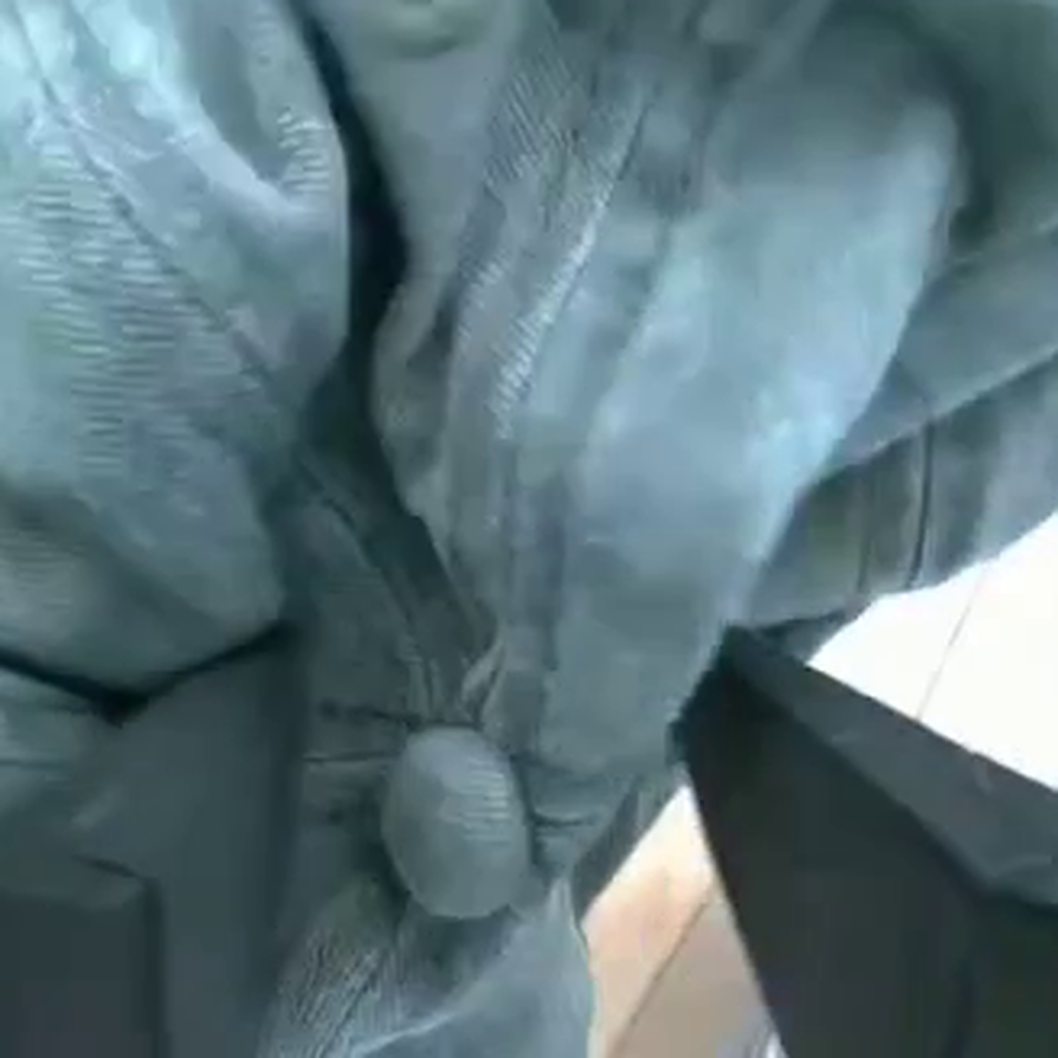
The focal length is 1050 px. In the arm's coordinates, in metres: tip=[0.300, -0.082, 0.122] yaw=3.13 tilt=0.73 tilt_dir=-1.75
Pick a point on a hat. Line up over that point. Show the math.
Hat: at (320, 382)
Going straight down, the gripper lands at: (485, 661)
Error right in the image: about -0.020 m
Error up in the image: about 0.017 m
Image right, in the arm's axes = (cos(yaw), sin(yaw)) = (cos(3.13), sin(3.13)) = (-1.000, 0.012)
Image up, in the arm's axes = (-sin(yaw), cos(yaw)) = (-0.012, -1.000)
Move = error right * image right + error up * image up = -0.020 * (-1.000, 0.012) + 0.017 * (-0.012, -1.000) = (0.020, -0.017) m
Goal = tip + move = (0.300, -0.082) + (0.020, -0.017) = (0.320, -0.099) m
Length of the move = sqrt(0.020^2 + (-0.017)^2) = 0.026 m
Lined up before moving (within 0.02 m)? 0.026 >= 0.02, so no
